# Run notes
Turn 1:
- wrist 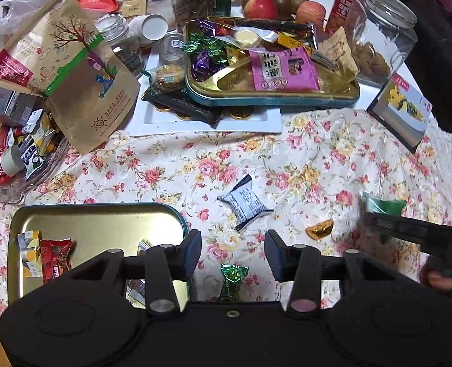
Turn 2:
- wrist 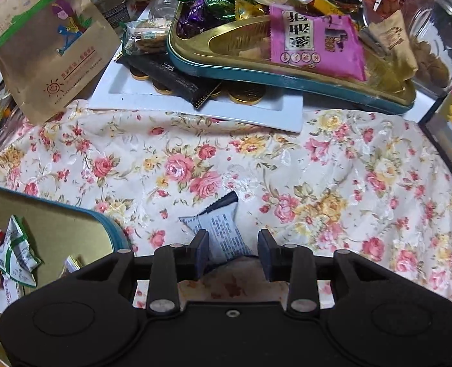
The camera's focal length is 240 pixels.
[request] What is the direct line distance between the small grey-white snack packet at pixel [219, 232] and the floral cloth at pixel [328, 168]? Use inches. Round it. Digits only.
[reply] 5
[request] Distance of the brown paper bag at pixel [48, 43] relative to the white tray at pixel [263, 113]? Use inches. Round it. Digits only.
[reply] 10
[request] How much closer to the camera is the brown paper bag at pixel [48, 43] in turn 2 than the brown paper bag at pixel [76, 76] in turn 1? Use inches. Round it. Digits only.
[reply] 4
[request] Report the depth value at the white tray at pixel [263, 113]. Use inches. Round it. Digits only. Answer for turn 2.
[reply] 9
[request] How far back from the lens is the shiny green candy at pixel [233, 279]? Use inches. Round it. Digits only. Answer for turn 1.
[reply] 11
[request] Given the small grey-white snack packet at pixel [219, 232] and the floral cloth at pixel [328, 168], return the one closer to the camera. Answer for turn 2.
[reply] small grey-white snack packet
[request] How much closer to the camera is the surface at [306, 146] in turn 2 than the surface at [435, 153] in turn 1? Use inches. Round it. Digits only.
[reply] 5
